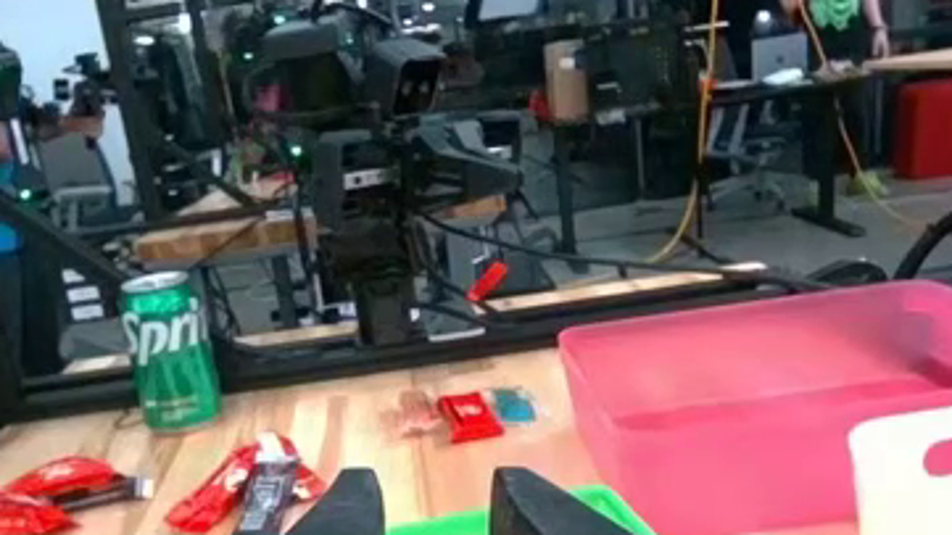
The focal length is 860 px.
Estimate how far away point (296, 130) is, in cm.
63.7
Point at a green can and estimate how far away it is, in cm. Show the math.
Location: (164, 325)
Endpoints: (155, 276), (187, 428)
Apparent size = √((187 - 155)² + (428 - 276)²) = 155 px
Physical size ≈ 12.4 cm
Depth = focal length × physical size / apparent size = 860 × 12.4 / 155 = 68.8 cm
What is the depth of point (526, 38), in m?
4.07
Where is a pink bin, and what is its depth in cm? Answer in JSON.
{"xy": [729, 391], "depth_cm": 59.6}
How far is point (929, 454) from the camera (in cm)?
36.3
